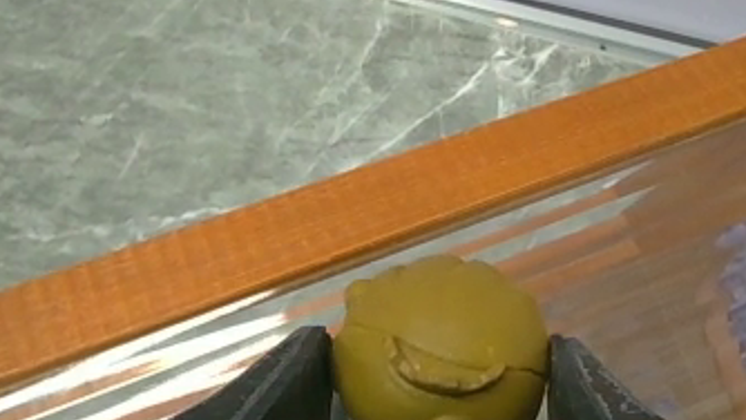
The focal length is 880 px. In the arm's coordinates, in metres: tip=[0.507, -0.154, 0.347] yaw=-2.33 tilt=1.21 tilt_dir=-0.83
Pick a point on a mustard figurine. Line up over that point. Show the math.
Mustard figurine: pixel (441, 342)
Going straight down, the gripper lands at: (440, 353)
Error right in the image ~ -0.001 m
Error up in the image ~ -0.001 m
Image right, in the arm's axes = (cos(yaw), sin(yaw)) = (cos(-2.33), sin(-2.33)) = (-0.688, -0.725)
Image up, in the arm's axes = (-sin(yaw), cos(yaw)) = (0.725, -0.688)
Move = error right * image right + error up * image up = -0.001 * (-0.688, -0.725) + (-0.001) * (0.725, -0.688) = (0.000, 0.001) m
Goal = tip + move = (0.507, -0.154) + (0.000, 0.001) = (0.507, -0.153) m
Distance to move = sqrt(0.000**2 + 0.001**2) = 0.001 m
Lined up already (within 0.02 m)? 0.001 < 0.02, so yes
